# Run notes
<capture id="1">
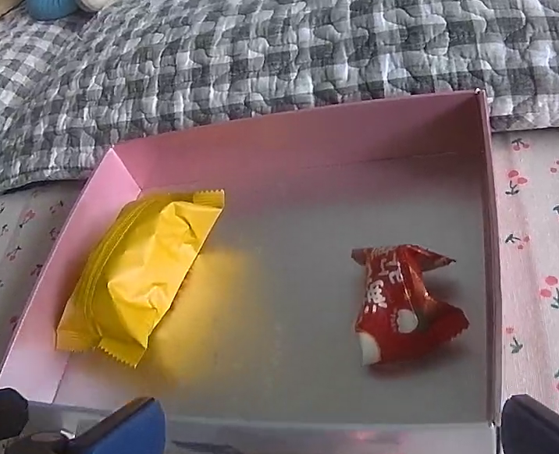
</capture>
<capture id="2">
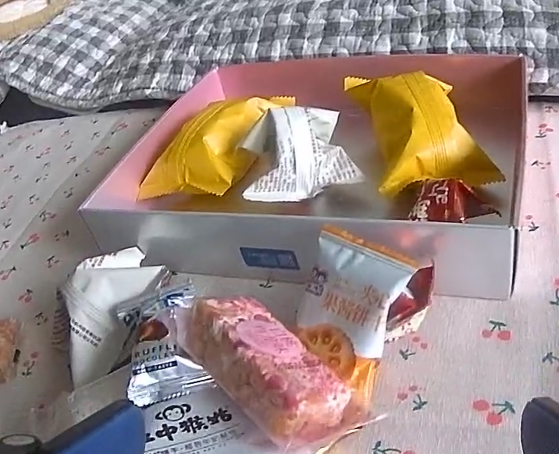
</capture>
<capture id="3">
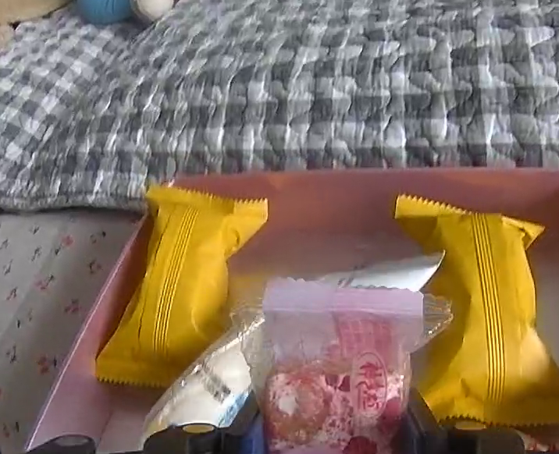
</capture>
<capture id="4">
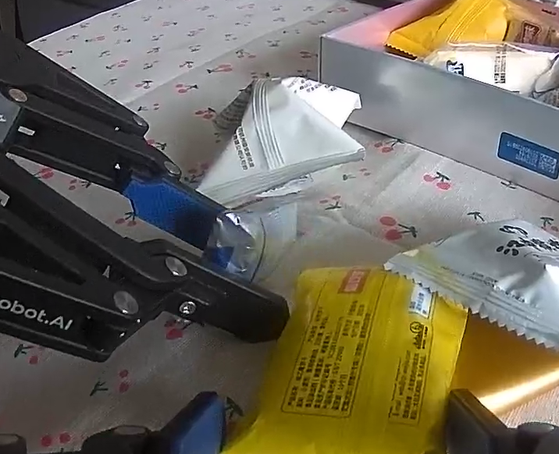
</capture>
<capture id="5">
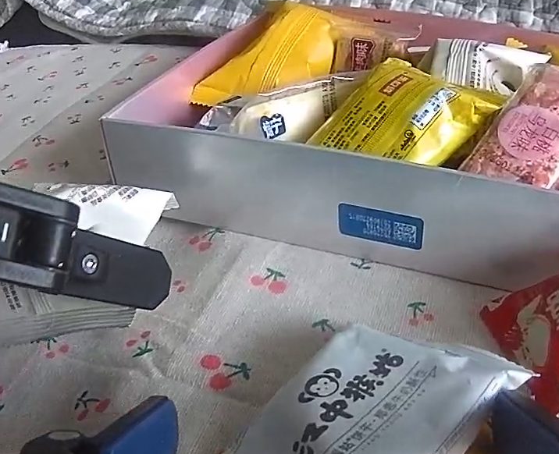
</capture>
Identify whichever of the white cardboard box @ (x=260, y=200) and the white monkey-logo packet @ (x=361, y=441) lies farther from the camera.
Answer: The white cardboard box.
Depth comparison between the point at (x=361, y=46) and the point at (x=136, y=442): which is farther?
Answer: The point at (x=361, y=46).
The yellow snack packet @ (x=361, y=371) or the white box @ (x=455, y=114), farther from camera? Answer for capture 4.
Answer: The white box.
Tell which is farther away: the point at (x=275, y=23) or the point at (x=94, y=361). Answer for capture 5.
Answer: The point at (x=275, y=23).
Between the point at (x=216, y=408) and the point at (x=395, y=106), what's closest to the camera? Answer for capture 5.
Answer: The point at (x=216, y=408).
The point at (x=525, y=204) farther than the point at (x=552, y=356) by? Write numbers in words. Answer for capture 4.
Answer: Nine centimetres.
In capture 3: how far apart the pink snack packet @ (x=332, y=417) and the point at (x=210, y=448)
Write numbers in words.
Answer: Four centimetres.
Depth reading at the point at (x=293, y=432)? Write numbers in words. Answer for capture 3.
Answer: Twelve centimetres.
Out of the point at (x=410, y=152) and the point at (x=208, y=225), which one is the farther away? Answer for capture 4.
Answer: The point at (x=410, y=152).
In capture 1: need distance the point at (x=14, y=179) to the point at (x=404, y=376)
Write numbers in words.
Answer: Thirty-eight centimetres.
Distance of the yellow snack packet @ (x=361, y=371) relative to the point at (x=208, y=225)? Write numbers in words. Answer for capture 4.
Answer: Nine centimetres.
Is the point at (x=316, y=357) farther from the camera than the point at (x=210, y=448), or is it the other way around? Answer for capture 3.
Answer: The point at (x=316, y=357).
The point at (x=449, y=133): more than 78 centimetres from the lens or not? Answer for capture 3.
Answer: No.
